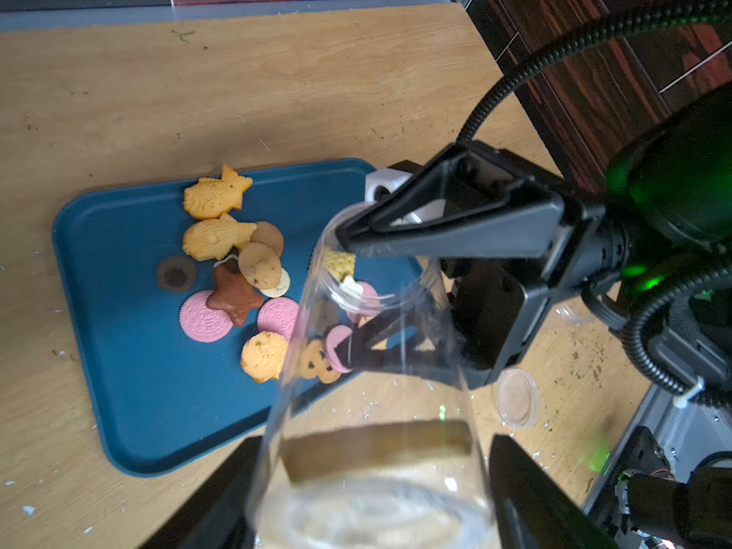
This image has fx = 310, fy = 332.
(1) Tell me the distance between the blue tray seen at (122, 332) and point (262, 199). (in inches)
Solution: 6.5 inches
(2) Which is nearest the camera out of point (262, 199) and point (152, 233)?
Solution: Point (152, 233)
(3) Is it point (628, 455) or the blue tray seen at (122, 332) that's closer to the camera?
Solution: The blue tray seen at (122, 332)
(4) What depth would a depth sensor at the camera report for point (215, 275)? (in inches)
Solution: 10.6 inches
